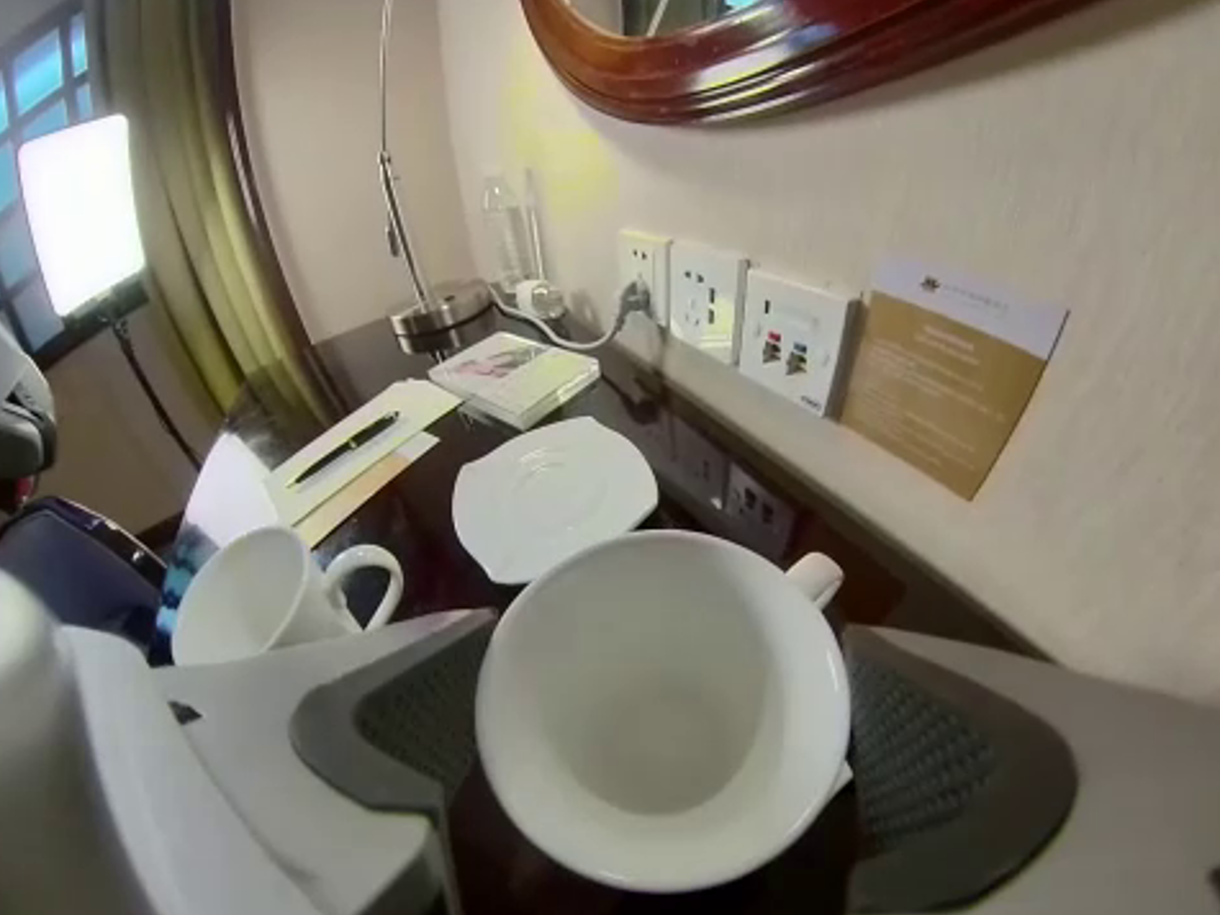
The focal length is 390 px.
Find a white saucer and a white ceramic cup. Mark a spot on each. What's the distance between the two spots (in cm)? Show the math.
White saucer: pixel (566, 487), depth ~ 27.7 cm
White ceramic cup: pixel (663, 692), depth ~ 8.9 cm
Offset across the image ~ 7.6 cm
Depth offset = 27.7 - 8.9 = 18.8 cm
Distance = sqrt(offset across the image**2 + depth offset**2) = sqrt(7.6**2 + 18.8**2) = 20.3 cm
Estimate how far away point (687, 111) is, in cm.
23.0
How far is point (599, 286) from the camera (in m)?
0.48
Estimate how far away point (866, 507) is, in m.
0.26
